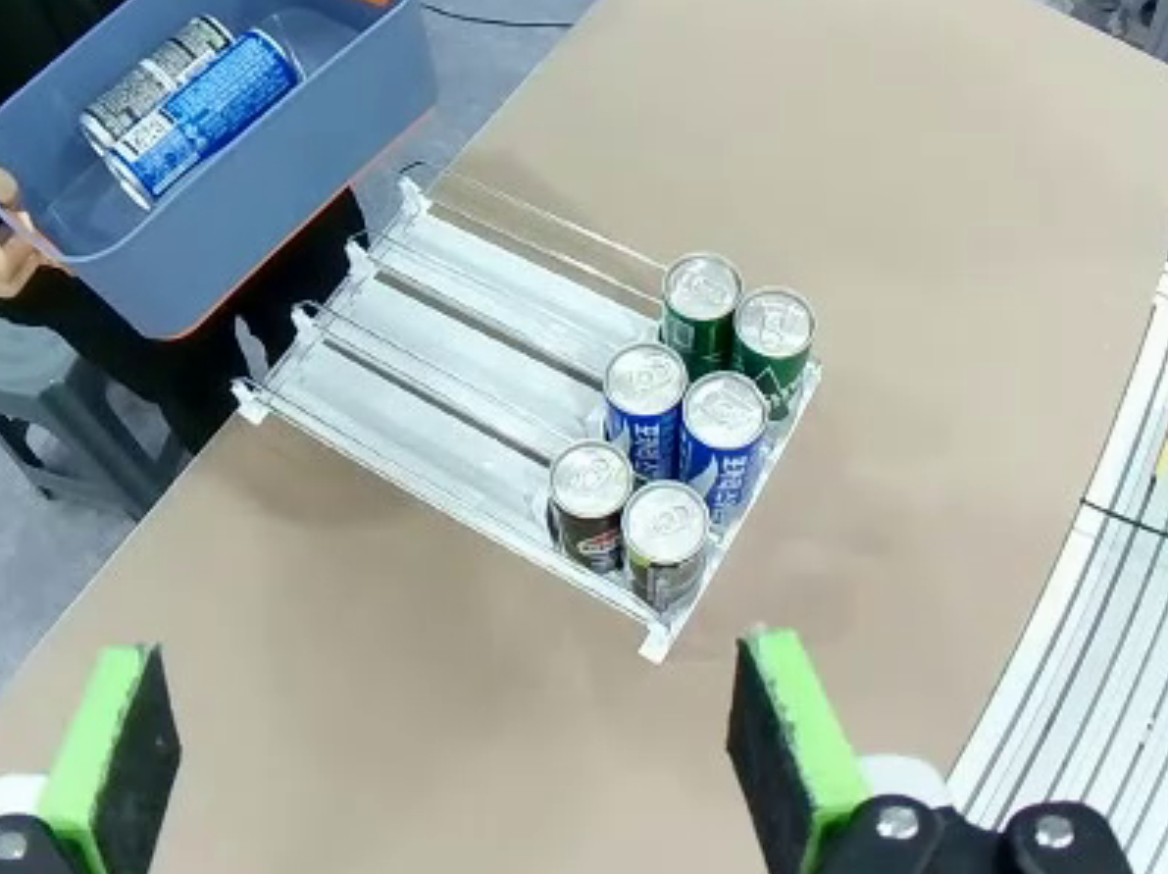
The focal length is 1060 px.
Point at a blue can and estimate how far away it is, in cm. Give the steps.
Location: (722, 416)
Opposite edges: (682, 448), (764, 454)
Size in the image = sqrt((764 - 682)^2 + (454 - 448)^2) = 82 px
True size: about 5.1 cm
Depth = focal length * true size / size in the image = 1060 * 5.1 / 82 = 65.9 cm
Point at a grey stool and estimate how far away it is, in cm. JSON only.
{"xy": [22, 378], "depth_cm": 146.7}
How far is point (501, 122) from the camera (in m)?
0.947
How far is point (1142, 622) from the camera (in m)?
0.746
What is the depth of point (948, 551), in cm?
68.8
